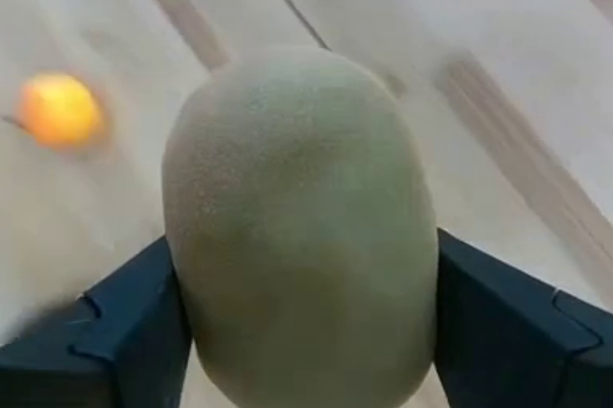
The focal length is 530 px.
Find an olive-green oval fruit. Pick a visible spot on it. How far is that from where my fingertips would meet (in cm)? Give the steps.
Where the fingertips would meet: pixel (315, 256), depth ≈ 10.9 cm
Olive-green oval fruit: pixel (302, 217), depth ≈ 7.6 cm
Forward = object depth - fingertip depth = 7.6 - 10.9 = -3.3 cm
Right of the fingertips ≈ -0.5 cm
Down from the fingertips ≈ -1.1 cm
Straight-line distance = sqrt(forward^2 + right^2 + down^2) = sqrt((-3.3)^2 + (-0.5)^2 + (-1.1)^2) = 3.5 cm
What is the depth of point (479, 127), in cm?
20.1
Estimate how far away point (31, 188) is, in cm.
24.5
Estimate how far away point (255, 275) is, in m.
0.079
